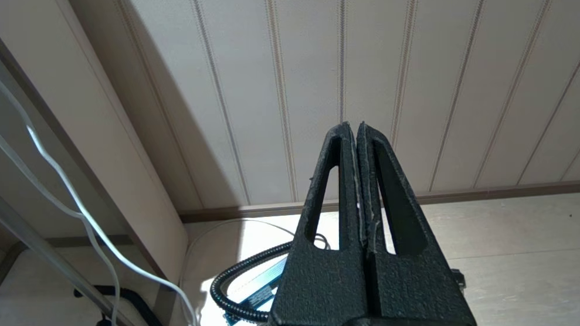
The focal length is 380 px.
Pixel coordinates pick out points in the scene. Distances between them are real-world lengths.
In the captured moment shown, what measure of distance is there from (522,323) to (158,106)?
2.634 feet

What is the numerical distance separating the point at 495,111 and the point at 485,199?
248mm

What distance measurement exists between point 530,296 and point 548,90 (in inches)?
15.39

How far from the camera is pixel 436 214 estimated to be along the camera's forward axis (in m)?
0.845

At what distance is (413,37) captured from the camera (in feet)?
1.949

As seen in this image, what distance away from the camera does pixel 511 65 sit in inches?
24.04

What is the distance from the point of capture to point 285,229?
3.001 feet

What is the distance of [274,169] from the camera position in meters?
0.893

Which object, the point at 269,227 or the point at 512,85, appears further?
the point at 269,227

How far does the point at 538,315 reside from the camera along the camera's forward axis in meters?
0.664

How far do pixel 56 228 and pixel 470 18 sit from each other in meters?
1.006

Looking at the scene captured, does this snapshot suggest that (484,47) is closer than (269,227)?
Yes

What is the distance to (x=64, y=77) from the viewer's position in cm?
55.0

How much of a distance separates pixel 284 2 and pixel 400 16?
184 mm

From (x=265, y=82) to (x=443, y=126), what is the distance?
366 millimetres

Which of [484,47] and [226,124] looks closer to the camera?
[484,47]

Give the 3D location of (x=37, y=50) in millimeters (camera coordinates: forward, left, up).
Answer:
(501, 323, 146)

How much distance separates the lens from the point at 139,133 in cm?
82.7

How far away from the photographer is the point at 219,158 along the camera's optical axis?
873mm

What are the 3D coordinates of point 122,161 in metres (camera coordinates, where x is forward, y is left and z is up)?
(0.689, 0.294, 0.004)

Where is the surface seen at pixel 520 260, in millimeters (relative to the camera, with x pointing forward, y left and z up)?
(732, -468, -199)
